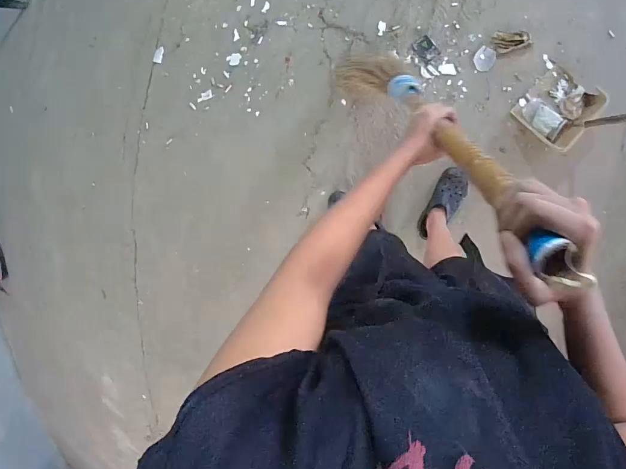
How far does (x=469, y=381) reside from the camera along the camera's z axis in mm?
203

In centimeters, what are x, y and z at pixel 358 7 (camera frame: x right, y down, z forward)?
(10.2, -74.7, 105.2)

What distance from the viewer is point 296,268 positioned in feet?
1.14

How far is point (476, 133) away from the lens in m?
1.05

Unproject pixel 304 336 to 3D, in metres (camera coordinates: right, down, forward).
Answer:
(-0.008, 0.074, 0.267)

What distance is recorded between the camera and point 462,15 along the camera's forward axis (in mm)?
974

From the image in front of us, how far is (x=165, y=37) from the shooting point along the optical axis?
48.56 inches

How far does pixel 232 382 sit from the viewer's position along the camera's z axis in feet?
0.57

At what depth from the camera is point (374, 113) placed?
113.5cm

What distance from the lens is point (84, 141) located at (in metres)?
1.46

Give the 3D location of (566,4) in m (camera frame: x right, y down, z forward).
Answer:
(0.775, -0.807, 0.843)

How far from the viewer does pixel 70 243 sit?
1.64 metres
